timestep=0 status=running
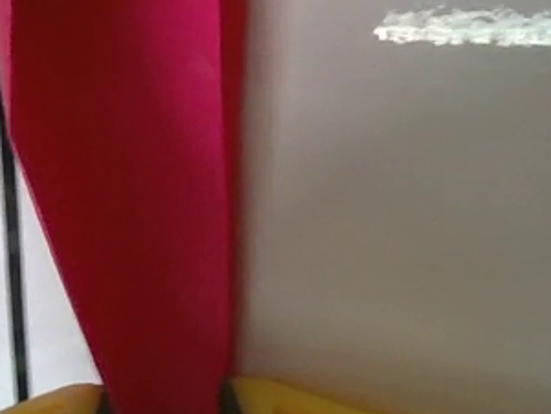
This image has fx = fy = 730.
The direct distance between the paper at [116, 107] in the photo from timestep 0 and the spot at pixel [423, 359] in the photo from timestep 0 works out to 45 mm.
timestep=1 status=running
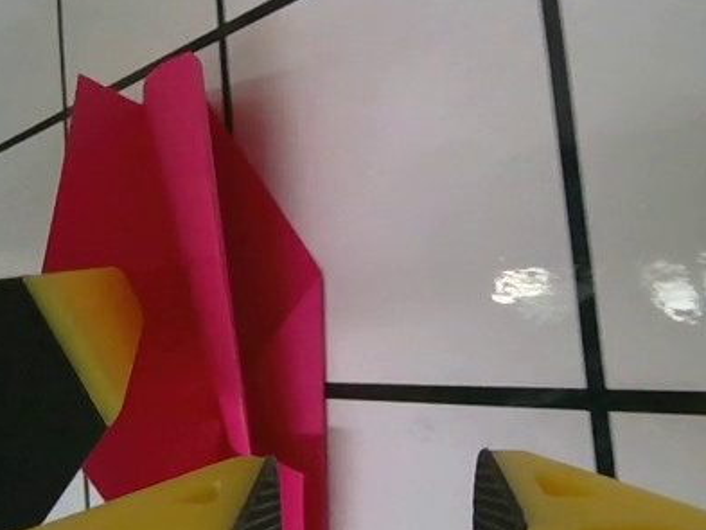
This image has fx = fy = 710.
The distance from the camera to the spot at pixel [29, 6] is 288 mm.
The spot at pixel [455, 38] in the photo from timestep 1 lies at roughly 146 mm from the camera.
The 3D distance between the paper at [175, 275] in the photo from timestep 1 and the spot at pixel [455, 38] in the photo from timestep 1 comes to 94 mm.
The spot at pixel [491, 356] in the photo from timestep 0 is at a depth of 81 mm.
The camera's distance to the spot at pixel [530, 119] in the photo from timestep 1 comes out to 134 mm.
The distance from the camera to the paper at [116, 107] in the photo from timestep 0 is 85 mm.
